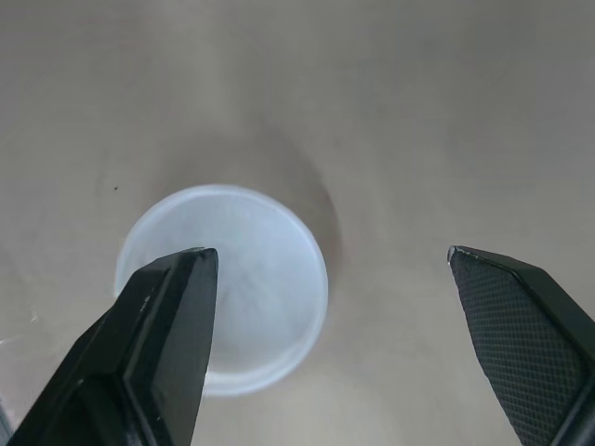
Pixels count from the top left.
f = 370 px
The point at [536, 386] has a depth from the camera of 0.066 m.
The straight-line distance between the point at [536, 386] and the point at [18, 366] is 0.171 m.
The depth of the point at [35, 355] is 0.138 m.
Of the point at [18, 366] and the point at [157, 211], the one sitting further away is the point at [18, 366].
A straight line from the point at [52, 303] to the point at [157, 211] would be 0.063 m long.
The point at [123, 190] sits 0.130 m from the camera.
